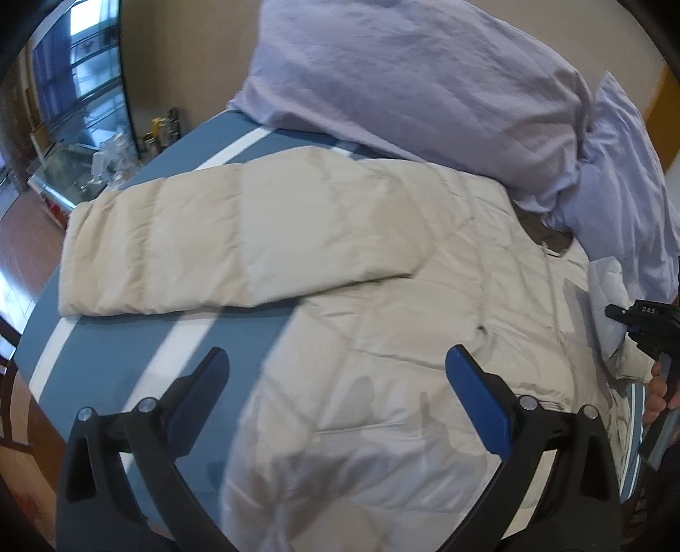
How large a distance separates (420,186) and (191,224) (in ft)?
0.85

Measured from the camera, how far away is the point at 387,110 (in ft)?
1.03

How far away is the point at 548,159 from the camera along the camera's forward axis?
294 millimetres

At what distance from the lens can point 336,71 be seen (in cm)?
29.0

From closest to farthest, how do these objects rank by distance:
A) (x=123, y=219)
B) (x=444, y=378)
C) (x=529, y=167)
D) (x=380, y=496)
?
(x=380, y=496) → (x=444, y=378) → (x=123, y=219) → (x=529, y=167)

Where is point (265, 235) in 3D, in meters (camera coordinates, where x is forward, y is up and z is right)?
(0.216, 0.035, -0.062)

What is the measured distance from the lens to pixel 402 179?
294 millimetres

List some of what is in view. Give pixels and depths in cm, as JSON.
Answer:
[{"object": "beige puffer jacket", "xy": [404, 340], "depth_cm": 18.1}, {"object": "bed cover", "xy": [128, 357], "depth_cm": 16.1}]

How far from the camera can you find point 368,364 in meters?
0.17

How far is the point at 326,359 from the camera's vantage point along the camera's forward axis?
0.17 m

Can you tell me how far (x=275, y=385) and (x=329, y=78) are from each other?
38.7 cm

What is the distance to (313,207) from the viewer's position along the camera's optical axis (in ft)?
0.75

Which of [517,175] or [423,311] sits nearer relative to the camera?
[423,311]

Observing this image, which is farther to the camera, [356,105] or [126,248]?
[356,105]

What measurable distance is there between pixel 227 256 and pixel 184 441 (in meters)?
0.17

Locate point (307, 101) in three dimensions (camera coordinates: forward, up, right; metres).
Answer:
(0.331, 0.267, -0.048)

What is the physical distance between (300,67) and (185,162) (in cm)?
22.0

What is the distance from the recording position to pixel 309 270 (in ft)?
0.65
